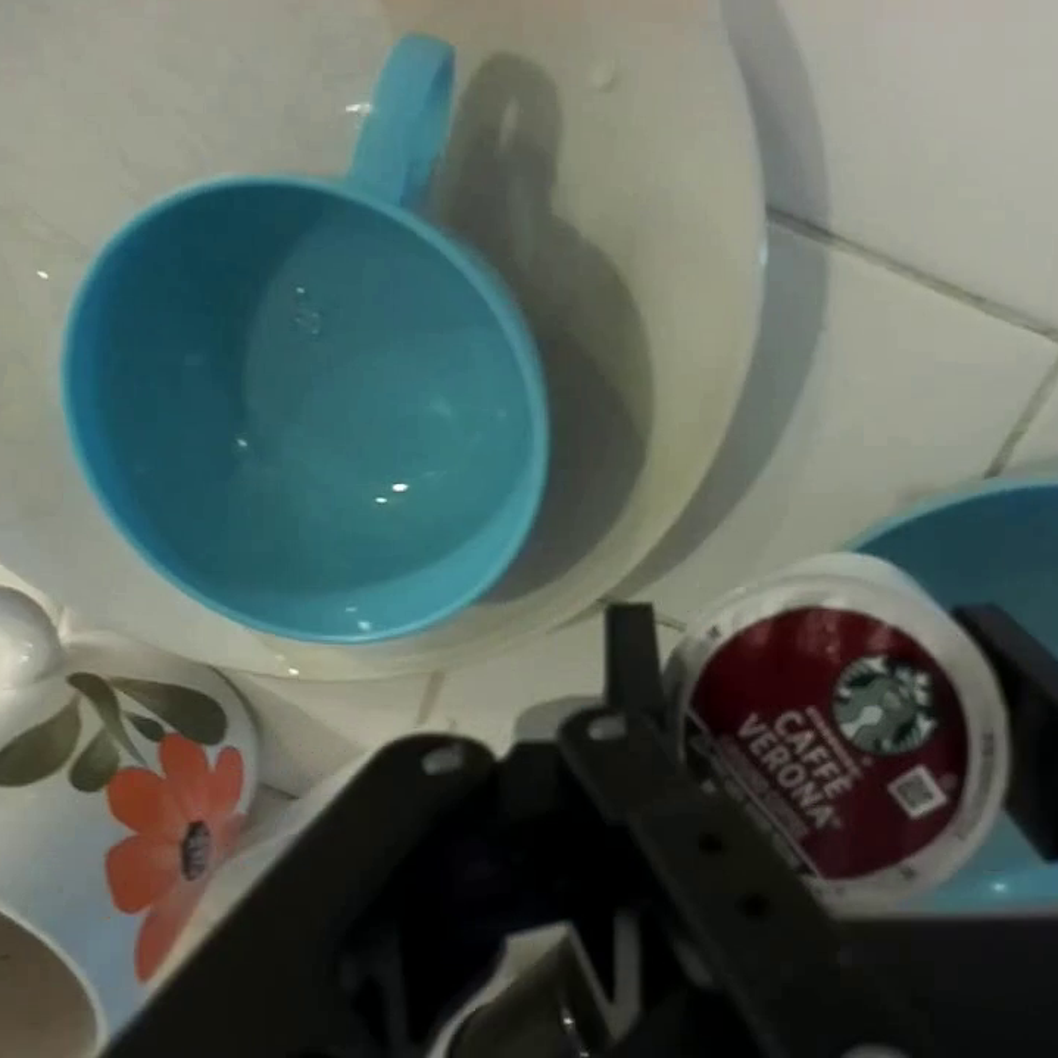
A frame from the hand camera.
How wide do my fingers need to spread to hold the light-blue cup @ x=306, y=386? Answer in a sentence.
The light-blue cup @ x=306, y=386 has a width of 0.098 m.
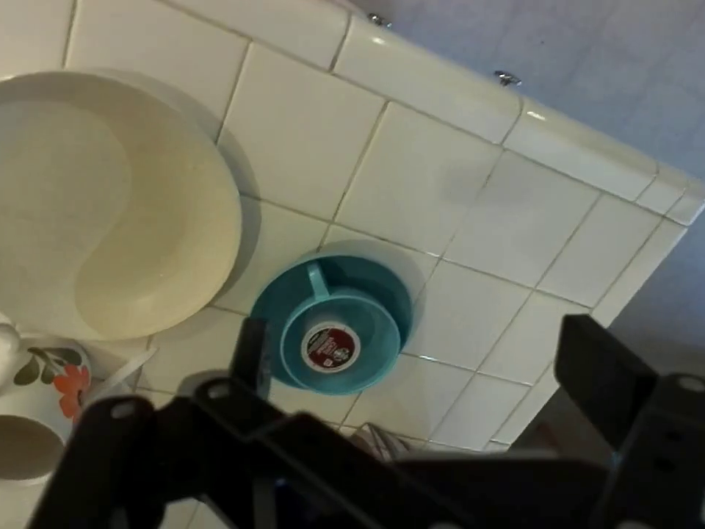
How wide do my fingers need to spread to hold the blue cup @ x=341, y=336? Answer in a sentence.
The blue cup @ x=341, y=336 has a width of 0.099 m.
